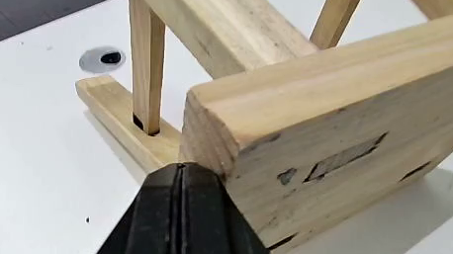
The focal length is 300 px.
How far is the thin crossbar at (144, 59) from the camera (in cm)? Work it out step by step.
True size ≈ 2.2 cm
Edges: (131, 60), (163, 59)
Size in pixels = √((163 - 131)² + (60 - 59)²) = 32 px
Depth = focal length × true size / size in pixels = 300 × 2.2 / 32 = 20.6 cm
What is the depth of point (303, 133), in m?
0.081
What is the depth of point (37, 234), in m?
0.234
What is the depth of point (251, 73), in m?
0.085
